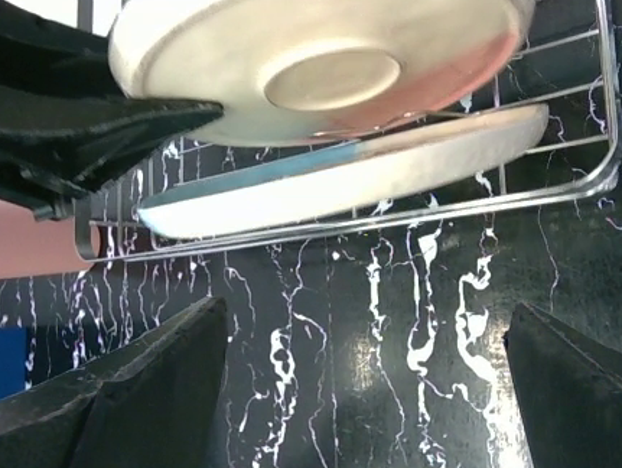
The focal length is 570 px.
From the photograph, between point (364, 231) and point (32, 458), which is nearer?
point (32, 458)

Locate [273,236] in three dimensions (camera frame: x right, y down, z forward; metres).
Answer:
(-0.030, 0.002, 0.475)

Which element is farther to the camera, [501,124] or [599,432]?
[501,124]

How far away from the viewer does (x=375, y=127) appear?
14.38 inches

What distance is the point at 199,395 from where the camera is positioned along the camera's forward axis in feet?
0.427

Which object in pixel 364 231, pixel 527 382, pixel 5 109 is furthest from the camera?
pixel 364 231

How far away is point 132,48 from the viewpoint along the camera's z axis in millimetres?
237

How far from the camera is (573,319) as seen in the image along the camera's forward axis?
317mm

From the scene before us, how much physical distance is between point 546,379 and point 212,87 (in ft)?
0.710

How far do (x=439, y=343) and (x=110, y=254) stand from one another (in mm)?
404

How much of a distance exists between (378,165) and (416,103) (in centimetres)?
11.6

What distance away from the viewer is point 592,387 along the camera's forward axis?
86mm

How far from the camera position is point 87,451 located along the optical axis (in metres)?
0.081

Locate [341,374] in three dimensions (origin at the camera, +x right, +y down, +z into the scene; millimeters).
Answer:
(23, 106, 424)

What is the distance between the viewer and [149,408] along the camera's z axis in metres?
0.102

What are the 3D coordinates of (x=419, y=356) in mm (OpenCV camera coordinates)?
(74, 84, 382)

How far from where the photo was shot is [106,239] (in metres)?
0.643

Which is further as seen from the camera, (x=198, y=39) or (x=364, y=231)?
(x=364, y=231)

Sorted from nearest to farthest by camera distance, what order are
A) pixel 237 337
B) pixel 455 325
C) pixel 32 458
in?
pixel 32 458, pixel 455 325, pixel 237 337

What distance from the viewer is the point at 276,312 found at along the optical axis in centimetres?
47.1

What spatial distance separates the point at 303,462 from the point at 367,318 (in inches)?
5.09

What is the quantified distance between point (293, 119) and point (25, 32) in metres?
0.139

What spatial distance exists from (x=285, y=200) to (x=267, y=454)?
1.000 ft
